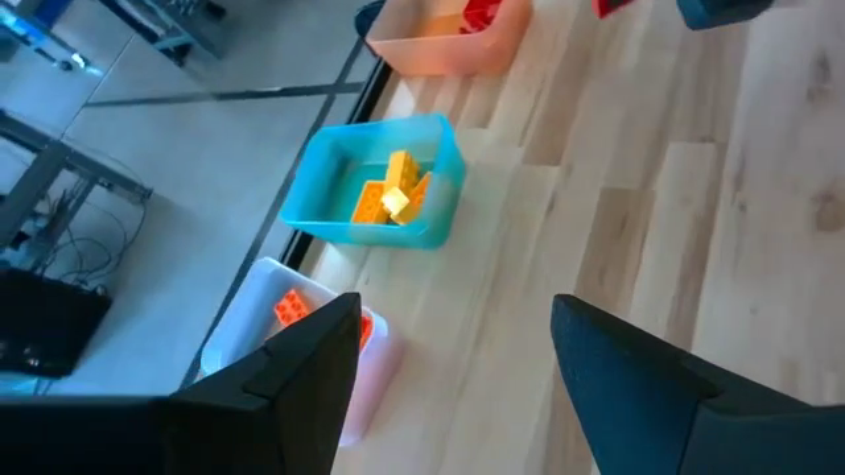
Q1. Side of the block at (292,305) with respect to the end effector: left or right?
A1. left

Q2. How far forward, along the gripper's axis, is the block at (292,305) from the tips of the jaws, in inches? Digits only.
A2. 12.6

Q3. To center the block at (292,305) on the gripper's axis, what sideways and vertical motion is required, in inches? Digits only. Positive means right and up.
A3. [-6.2, -6.7]

